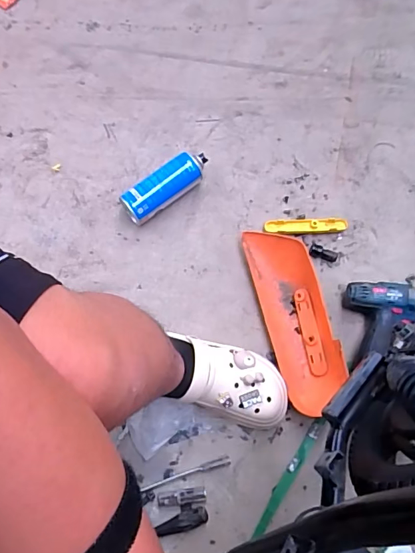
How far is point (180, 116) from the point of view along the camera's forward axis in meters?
0.932

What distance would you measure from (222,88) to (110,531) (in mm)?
911

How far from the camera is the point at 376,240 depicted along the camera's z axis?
86.8cm

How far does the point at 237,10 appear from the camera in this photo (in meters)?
1.013

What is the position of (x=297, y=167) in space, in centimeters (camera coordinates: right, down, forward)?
(17.9, -21.7, 91.2)

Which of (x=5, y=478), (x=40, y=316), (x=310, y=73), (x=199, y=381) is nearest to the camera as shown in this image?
(x=5, y=478)

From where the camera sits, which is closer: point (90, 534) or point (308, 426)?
point (90, 534)

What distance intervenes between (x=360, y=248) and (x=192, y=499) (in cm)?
54.4

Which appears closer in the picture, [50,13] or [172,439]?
[172,439]

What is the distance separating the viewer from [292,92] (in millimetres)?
968

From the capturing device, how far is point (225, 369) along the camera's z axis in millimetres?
717

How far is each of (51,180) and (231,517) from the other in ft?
2.335

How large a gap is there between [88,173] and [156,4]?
41.6 cm

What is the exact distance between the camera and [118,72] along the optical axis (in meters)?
0.941

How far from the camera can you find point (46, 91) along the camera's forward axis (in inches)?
36.50

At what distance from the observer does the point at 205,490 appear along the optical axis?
72.6 centimetres

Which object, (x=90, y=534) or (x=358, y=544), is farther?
(x=358, y=544)

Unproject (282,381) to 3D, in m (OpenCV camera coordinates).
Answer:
(0.125, 0.178, 0.745)

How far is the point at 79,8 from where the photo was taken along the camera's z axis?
3.147 ft

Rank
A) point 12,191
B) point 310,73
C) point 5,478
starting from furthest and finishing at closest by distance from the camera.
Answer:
point 310,73
point 12,191
point 5,478

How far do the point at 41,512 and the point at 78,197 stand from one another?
0.769 metres

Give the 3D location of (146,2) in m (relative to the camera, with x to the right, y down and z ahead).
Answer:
(-0.135, -0.593, 0.981)

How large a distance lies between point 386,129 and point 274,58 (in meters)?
0.283
